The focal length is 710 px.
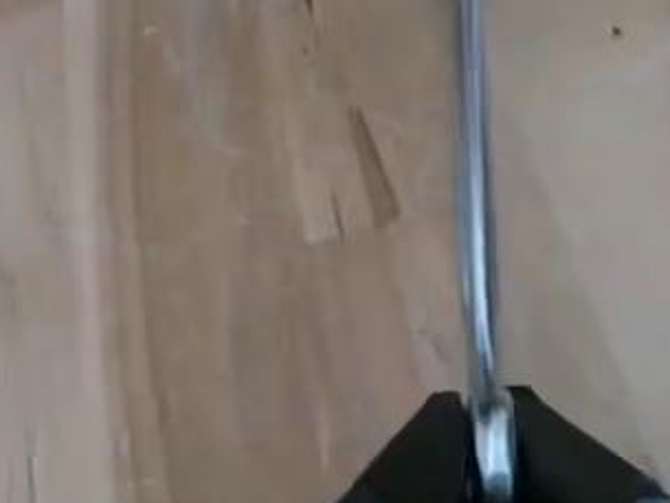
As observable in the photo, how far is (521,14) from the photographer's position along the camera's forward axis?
10.2cm

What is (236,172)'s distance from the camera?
0.102 m

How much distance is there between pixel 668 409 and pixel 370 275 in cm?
4.0

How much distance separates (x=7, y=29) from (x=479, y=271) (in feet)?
0.280

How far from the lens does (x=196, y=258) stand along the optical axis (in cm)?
9.8

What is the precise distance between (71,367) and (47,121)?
0.039 m

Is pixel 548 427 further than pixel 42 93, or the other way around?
pixel 42 93

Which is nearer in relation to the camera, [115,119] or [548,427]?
[548,427]

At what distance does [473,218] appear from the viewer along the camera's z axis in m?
0.092

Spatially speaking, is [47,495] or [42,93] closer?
[47,495]

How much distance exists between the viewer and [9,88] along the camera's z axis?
11.6 cm

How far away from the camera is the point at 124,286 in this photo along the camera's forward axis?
0.099m

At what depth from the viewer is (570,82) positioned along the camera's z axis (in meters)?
0.096

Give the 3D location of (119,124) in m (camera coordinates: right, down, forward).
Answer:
(-0.031, -0.018, 0.109)

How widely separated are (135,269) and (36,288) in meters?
0.014

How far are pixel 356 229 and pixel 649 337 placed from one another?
0.129 ft

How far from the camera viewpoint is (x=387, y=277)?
9.1 centimetres

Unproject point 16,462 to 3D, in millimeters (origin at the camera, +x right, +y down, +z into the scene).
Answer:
(-40, 27, 93)

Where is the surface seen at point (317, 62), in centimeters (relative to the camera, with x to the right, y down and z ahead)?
(-0.2, -2.7, 10.6)

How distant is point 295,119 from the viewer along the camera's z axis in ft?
0.338
